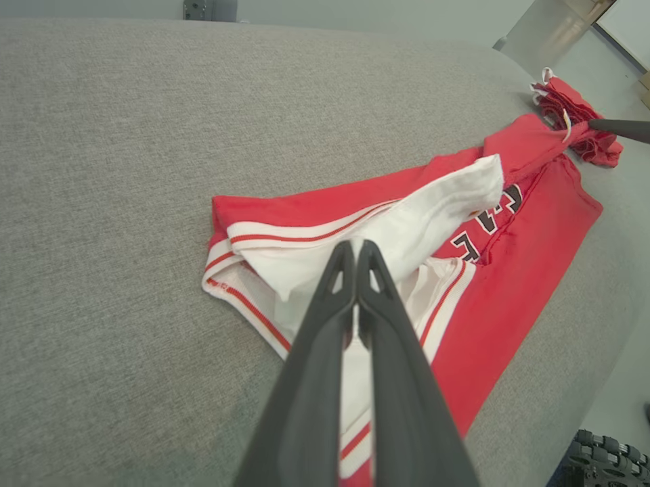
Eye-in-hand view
How much distance lies between the surface at column 265, row 121 and the surface at column 82, row 323, point to point?
A: 7 inches B: 5 inches
A
Find the real distance, not the image one, between the surface at column 229, row 74 and the surface at column 61, row 174. Roughly is fine.
6 inches
Calculate the distance from the surface at column 195, row 172 to the surface at column 451, row 337.
A: 4 inches B: 8 inches
B
Order the surface at column 229, row 74 and the surface at column 525, row 90 by distance to the camera: which is closest?
A: the surface at column 525, row 90 B: the surface at column 229, row 74
B
